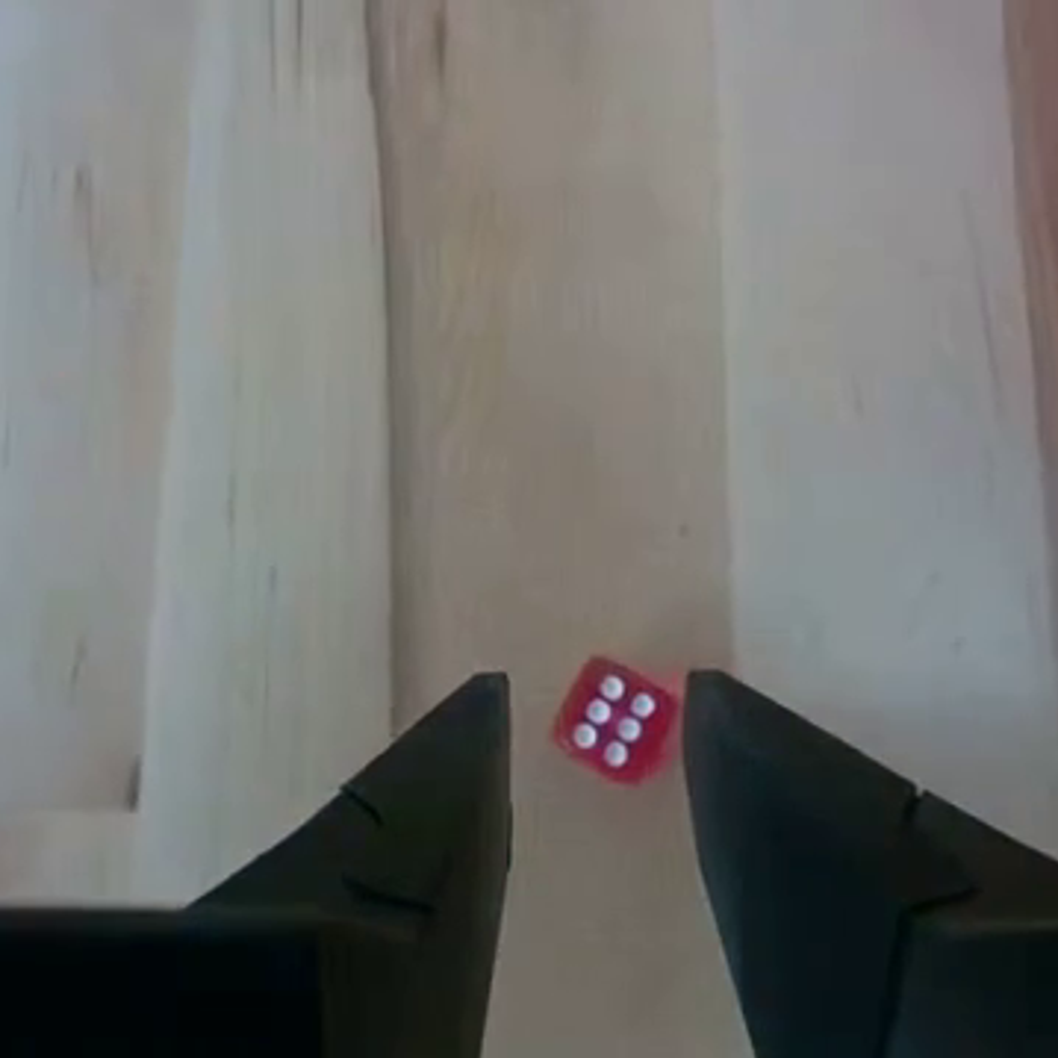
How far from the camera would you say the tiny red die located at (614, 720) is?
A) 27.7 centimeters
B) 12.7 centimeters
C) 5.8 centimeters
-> B)
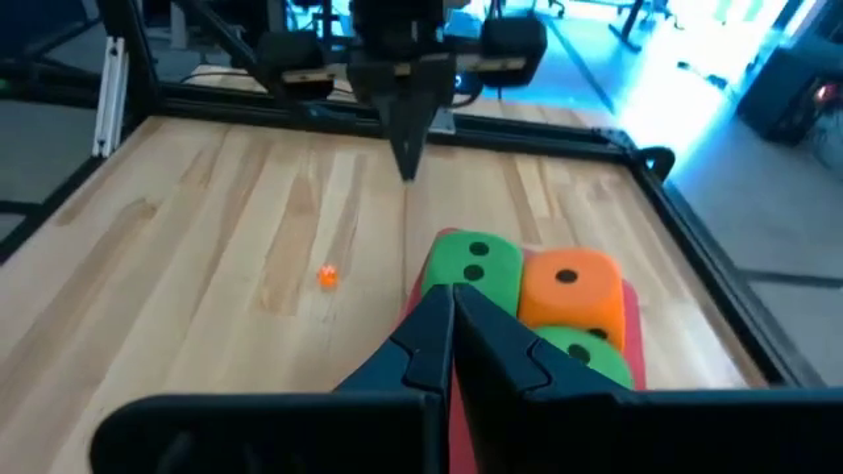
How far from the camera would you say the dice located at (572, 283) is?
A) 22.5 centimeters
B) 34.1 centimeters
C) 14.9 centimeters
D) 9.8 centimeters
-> B)
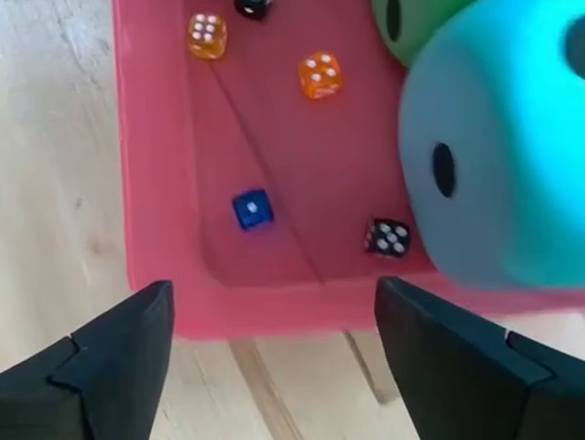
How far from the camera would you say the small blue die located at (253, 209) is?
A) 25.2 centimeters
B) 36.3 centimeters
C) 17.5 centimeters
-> C)
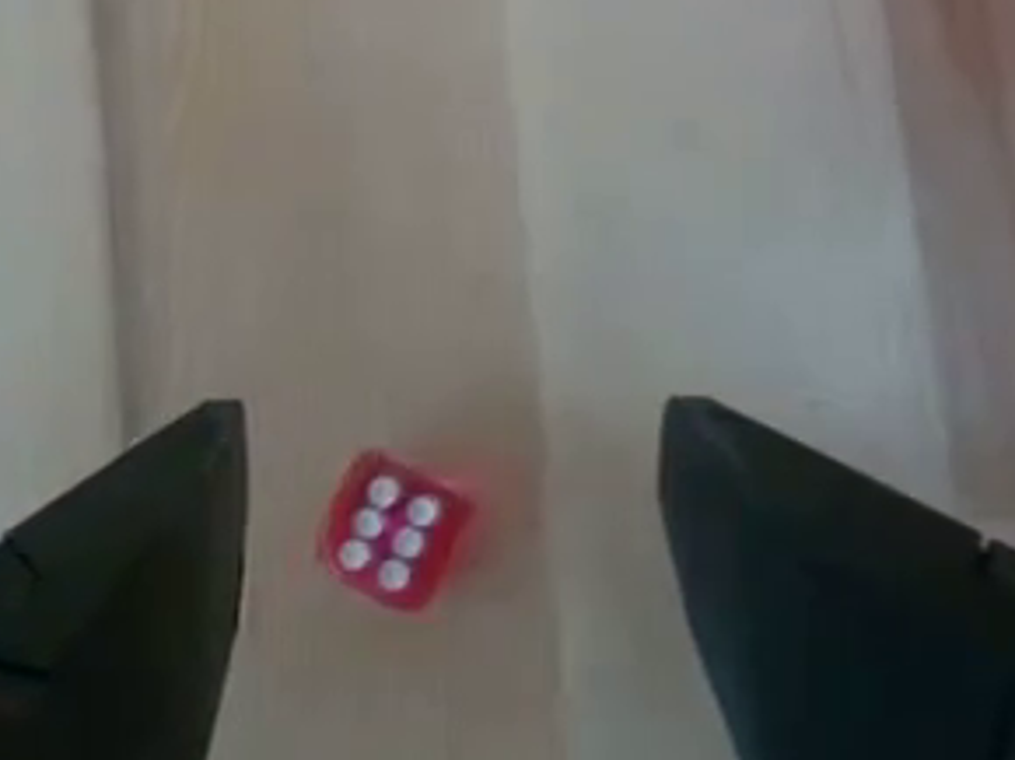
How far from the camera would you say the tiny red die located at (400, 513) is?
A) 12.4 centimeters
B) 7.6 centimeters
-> A)
